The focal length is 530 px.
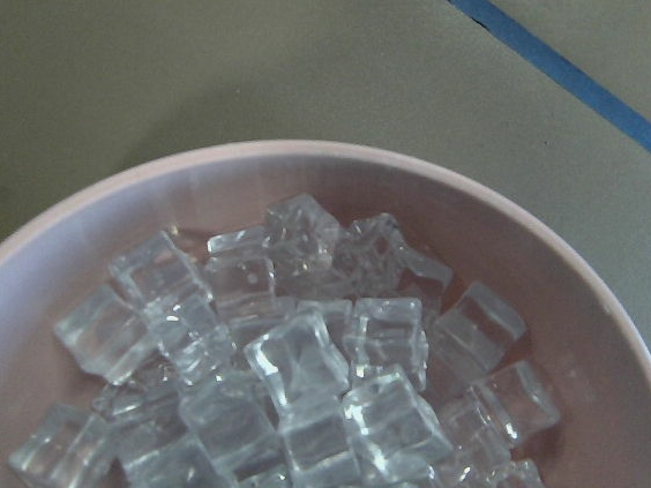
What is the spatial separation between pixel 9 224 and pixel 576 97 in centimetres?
23.8

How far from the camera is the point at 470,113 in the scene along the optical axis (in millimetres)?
221

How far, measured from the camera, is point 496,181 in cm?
22.4

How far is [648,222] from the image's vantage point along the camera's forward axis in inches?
9.05

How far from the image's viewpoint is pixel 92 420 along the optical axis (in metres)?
0.170

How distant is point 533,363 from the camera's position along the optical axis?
0.176 meters

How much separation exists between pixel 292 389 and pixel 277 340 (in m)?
0.016

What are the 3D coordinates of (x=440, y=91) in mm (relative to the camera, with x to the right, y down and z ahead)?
(48, -63, 220)

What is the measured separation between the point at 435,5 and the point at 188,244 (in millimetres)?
140

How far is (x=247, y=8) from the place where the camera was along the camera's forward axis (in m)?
0.213

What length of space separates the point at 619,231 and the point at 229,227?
169 mm

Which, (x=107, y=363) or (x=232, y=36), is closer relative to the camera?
(x=107, y=363)

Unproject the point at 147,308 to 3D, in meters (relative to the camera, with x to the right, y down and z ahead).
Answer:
(-0.055, 0.020, 0.166)

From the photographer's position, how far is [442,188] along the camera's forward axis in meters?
0.128

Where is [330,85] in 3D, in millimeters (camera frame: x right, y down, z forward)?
(2, -64, 217)

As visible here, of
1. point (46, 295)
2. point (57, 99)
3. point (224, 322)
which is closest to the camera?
point (46, 295)

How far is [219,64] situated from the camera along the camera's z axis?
213 mm

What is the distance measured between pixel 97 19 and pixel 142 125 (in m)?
0.044

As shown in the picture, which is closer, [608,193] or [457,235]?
[457,235]

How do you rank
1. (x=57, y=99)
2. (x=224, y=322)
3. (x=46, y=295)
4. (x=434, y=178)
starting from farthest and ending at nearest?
(x=57, y=99) → (x=224, y=322) → (x=46, y=295) → (x=434, y=178)

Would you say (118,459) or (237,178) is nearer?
(237,178)

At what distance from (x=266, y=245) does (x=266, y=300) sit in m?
0.018

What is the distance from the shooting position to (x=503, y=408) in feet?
0.580
